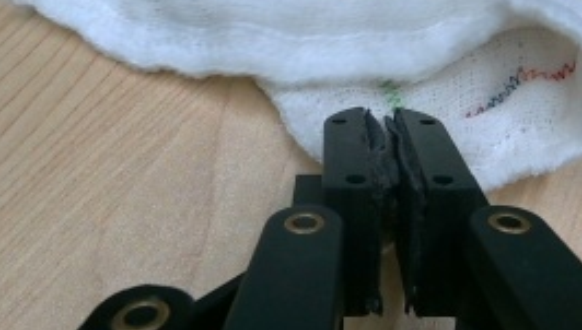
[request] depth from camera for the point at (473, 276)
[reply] ~6.4 centimeters
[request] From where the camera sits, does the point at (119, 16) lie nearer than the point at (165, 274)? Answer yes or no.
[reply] No
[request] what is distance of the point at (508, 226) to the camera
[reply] ~6.3 centimeters
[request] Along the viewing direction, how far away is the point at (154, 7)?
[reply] ~13.2 centimeters
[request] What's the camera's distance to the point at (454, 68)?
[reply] ~10.6 centimeters
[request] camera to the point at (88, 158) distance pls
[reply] ~12.2 centimeters
